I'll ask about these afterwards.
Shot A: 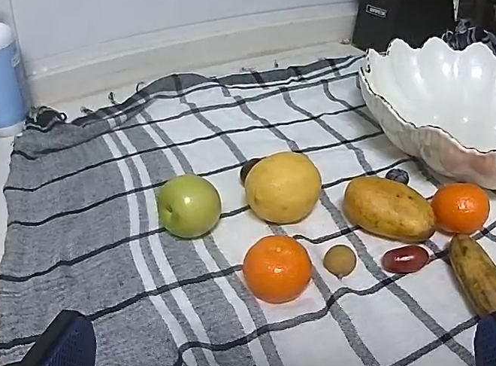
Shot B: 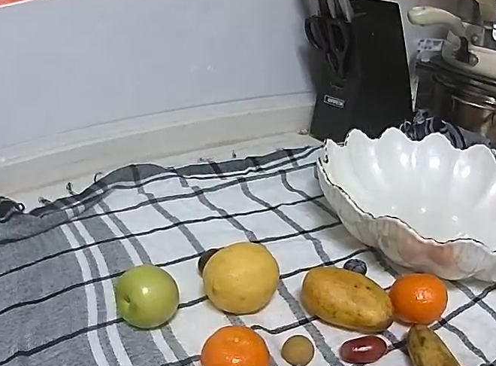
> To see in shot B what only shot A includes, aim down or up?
down
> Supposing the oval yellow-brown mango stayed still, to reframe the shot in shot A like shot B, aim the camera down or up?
up
